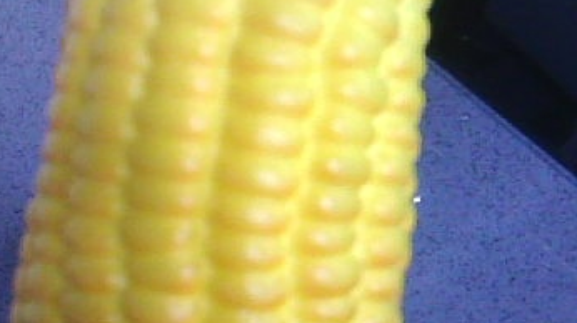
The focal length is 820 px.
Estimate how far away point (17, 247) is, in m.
0.511
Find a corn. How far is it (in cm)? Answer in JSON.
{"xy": [210, 277], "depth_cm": 8.2}
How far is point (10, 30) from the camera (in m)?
0.606
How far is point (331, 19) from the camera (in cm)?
8.3
